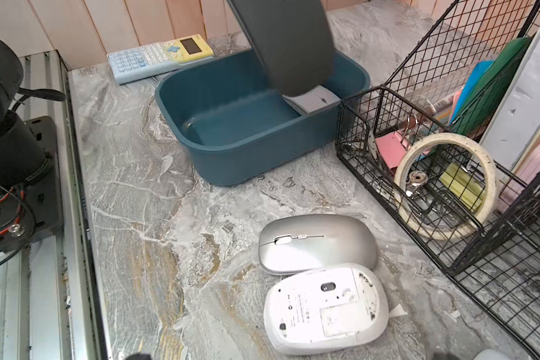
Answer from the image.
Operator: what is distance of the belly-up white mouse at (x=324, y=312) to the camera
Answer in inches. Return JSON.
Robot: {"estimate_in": 9.3}
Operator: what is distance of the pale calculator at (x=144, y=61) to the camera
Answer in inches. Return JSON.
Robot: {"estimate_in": 19.8}
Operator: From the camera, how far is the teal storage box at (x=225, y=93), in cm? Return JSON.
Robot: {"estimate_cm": 42.4}
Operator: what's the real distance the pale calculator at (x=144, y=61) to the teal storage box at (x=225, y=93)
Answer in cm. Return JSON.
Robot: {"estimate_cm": 18.8}
